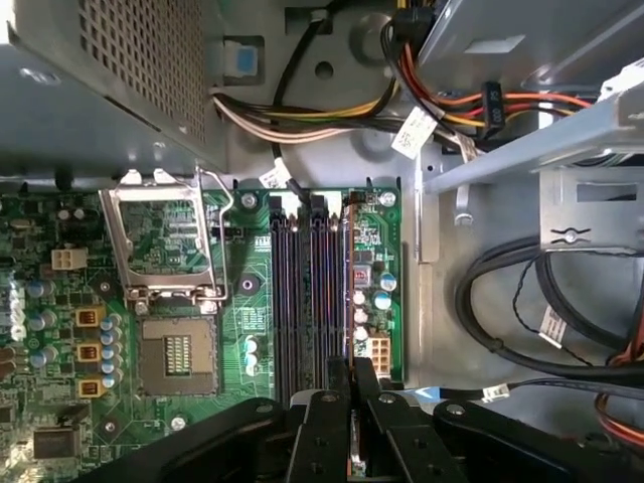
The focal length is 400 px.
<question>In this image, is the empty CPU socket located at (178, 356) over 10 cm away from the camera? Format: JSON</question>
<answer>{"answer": true}</answer>
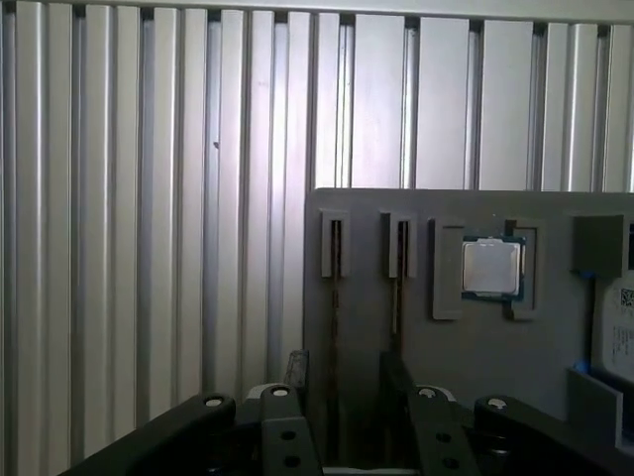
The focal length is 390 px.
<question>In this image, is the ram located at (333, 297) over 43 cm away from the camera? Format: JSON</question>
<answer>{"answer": false}</answer>
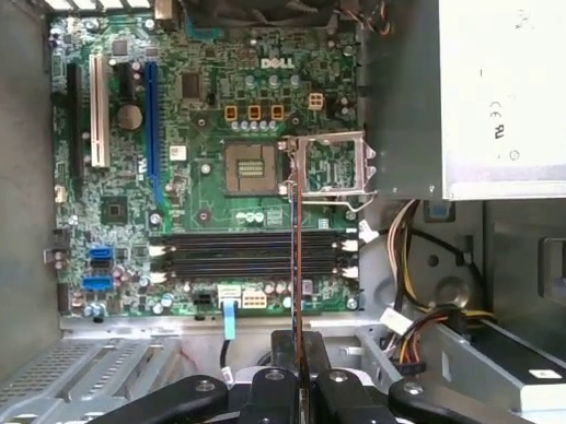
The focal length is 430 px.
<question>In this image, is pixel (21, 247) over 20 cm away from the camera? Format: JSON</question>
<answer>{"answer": true}</answer>
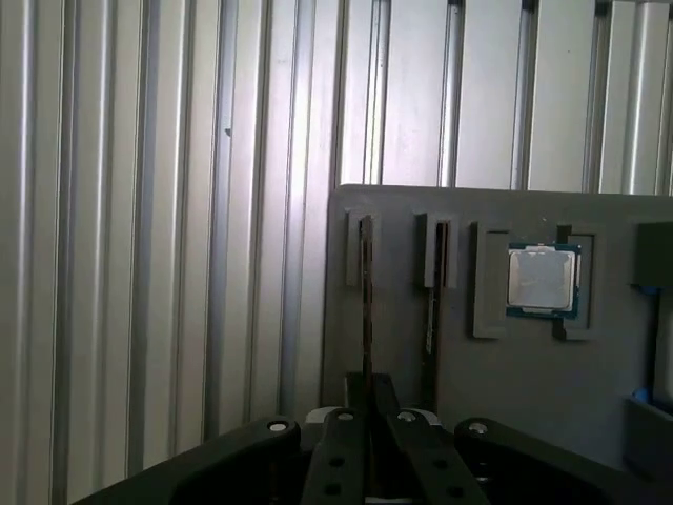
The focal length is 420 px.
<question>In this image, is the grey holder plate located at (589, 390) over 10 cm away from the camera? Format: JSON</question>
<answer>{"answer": true}</answer>
